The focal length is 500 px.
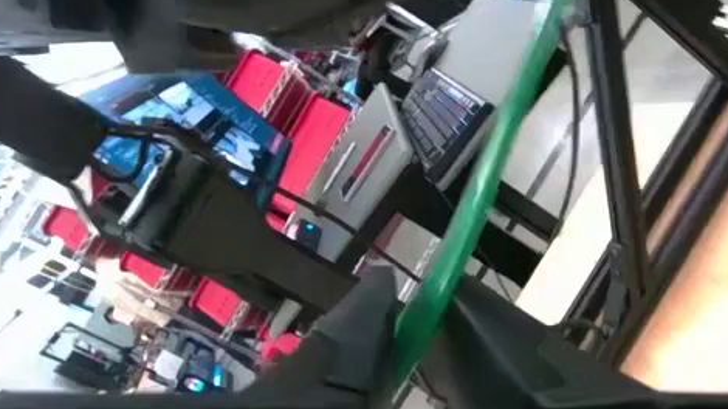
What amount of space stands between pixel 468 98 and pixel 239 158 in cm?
55.7

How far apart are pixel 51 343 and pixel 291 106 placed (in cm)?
390.1

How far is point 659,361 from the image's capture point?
1.346ft

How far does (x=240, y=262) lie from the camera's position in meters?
0.363

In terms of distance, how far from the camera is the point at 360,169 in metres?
1.035

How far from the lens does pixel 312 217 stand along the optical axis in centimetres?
113.6

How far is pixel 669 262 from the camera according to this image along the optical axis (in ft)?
1.430

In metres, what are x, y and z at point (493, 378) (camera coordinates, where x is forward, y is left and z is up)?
(0.072, -0.019, -0.025)

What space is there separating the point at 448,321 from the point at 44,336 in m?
5.623

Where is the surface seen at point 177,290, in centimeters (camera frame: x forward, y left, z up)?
(227.1, 83.5, -38.5)

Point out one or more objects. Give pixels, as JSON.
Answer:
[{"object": "slim green handle", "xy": [505, 134]}]

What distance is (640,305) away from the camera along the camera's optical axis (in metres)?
0.436

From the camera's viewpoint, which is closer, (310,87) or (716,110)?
(716,110)

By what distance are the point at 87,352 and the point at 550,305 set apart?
522.3 cm

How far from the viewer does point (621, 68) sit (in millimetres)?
403

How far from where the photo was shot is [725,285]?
15.50 inches

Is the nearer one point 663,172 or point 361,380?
point 361,380

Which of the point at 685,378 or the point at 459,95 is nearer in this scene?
the point at 685,378
